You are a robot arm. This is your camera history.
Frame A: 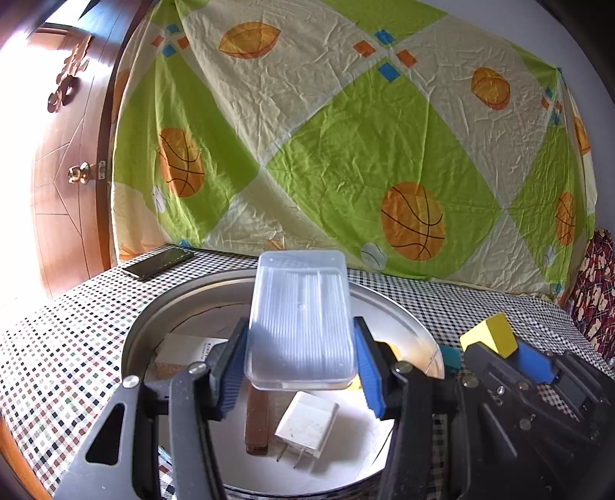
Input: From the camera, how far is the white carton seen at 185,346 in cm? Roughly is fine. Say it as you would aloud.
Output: Nineteen centimetres.
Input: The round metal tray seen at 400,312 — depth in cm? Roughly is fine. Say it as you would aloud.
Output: Twenty-four centimetres.
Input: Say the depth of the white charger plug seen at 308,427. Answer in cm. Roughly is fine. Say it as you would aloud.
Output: Fourteen centimetres.
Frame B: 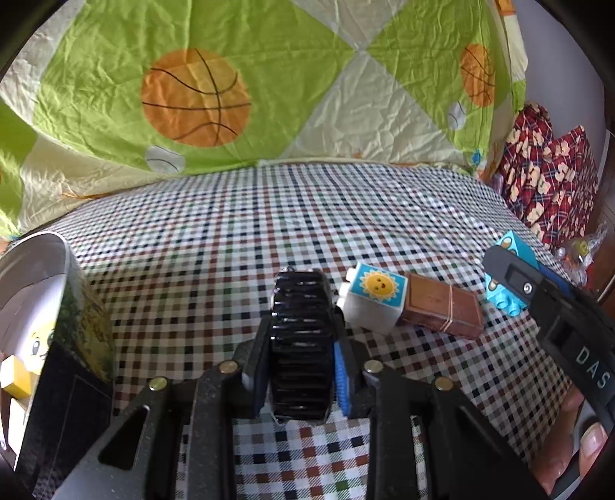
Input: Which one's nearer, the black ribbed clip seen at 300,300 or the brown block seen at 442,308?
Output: The black ribbed clip.
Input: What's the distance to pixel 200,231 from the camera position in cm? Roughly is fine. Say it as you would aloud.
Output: Twenty-three centimetres.
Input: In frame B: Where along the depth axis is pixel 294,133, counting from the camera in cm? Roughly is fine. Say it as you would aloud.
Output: Thirty-two centimetres.
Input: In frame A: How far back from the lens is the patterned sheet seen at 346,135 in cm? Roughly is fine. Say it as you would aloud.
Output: Thirty-nine centimetres.
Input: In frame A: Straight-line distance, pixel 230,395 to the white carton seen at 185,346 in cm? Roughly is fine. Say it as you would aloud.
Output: Fourteen centimetres.
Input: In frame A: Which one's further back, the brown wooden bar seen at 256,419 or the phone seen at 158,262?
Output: The phone.
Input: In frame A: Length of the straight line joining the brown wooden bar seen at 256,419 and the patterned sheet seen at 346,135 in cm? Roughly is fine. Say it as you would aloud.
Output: Forty-four centimetres.
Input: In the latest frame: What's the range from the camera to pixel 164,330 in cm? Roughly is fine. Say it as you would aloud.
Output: Fifteen centimetres.
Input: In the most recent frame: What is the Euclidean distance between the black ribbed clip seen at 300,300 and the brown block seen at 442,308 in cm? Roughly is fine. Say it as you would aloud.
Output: Twelve centimetres.
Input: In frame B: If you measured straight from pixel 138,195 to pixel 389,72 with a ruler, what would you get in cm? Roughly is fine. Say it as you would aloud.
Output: Forty-five centimetres.
